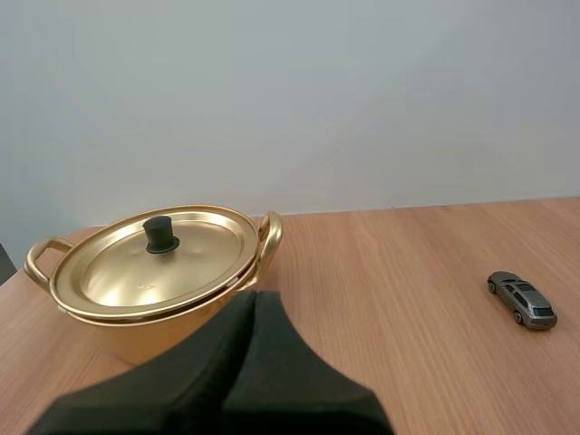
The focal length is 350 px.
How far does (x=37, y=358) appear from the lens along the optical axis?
298mm

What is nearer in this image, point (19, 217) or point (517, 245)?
point (517, 245)

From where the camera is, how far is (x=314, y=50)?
40.3 centimetres

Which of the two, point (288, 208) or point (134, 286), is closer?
point (134, 286)

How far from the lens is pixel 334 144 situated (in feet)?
1.502

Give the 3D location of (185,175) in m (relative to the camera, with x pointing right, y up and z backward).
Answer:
(-0.151, 0.056, -0.479)

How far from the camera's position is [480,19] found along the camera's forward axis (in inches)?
15.27

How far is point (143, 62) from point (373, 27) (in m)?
0.268

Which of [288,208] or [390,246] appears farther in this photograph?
[288,208]

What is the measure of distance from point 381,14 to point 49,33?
14.70 inches

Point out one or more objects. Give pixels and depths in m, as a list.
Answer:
- pot (109, 328): 0.236 m
- knob (161, 235): 0.288 m

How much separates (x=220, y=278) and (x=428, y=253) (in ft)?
0.807

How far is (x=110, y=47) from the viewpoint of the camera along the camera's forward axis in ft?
1.313

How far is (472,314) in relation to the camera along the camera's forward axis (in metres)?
0.307

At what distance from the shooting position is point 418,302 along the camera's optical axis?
0.326m

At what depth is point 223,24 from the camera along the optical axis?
39.0 cm

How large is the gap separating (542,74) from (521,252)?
21.6cm

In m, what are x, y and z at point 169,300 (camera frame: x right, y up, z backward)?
(-0.086, -0.057, -0.238)
